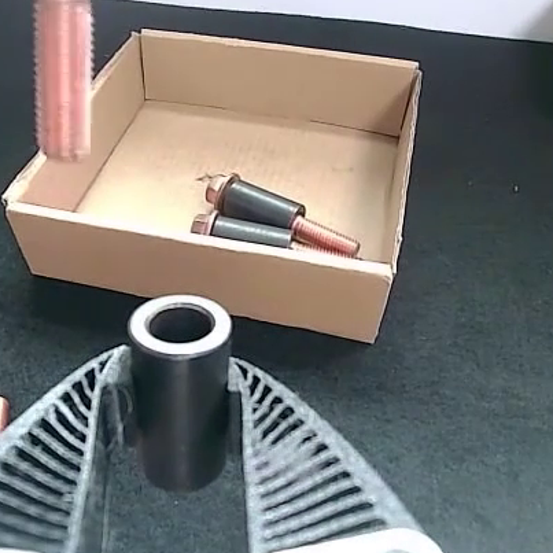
Is the black sleeve's width bigger than 9 millimeters? Write 1 for yes and 0 for no.
1
Tell me how long the black sleeve is, end to end.
Approx. 39 millimeters.
